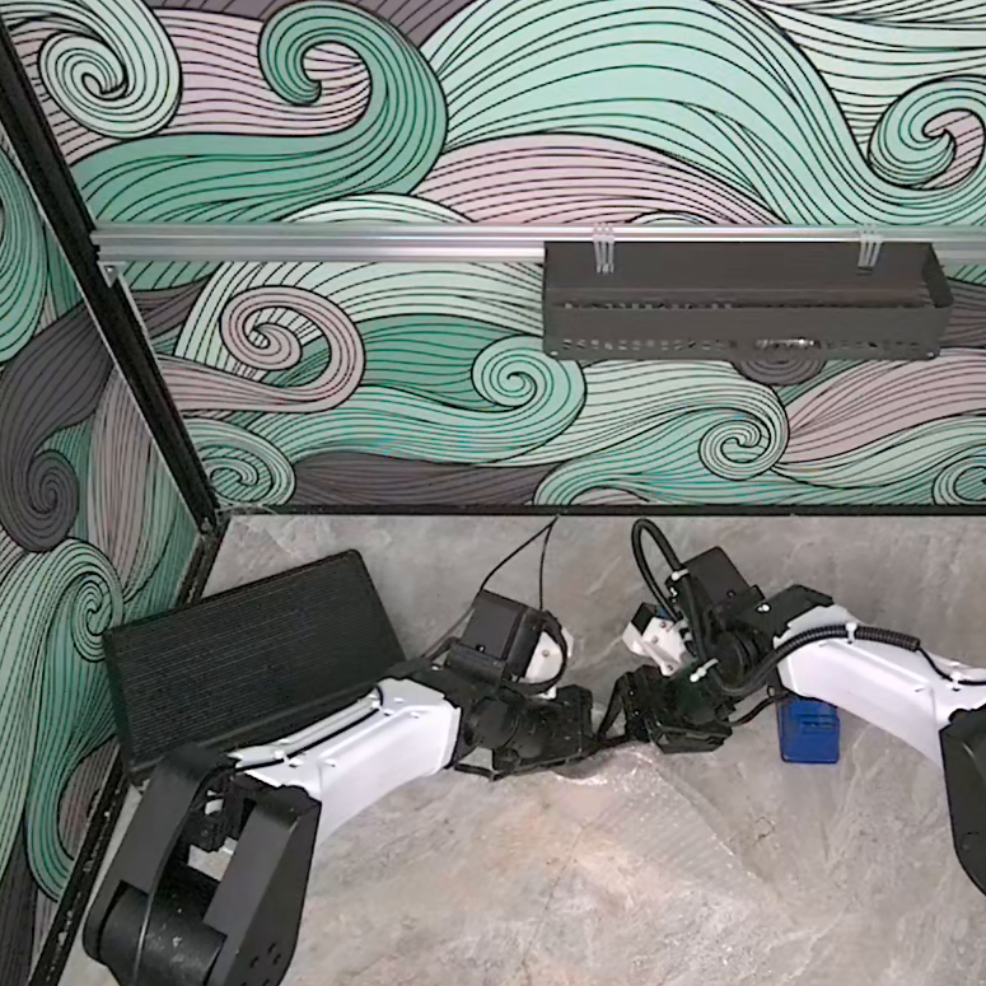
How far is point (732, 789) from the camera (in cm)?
97.7
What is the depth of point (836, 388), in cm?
114.5
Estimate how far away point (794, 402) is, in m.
1.17
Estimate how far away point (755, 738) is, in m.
1.02
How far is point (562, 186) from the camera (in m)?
0.96
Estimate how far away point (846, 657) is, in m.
0.66
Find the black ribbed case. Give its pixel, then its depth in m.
(187, 683), 0.996 m
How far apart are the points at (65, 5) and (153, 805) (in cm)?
74.4
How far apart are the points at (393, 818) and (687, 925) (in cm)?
31.6
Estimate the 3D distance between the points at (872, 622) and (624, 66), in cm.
66.1
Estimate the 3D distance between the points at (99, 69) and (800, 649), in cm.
82.6
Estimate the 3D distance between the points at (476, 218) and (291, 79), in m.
0.21
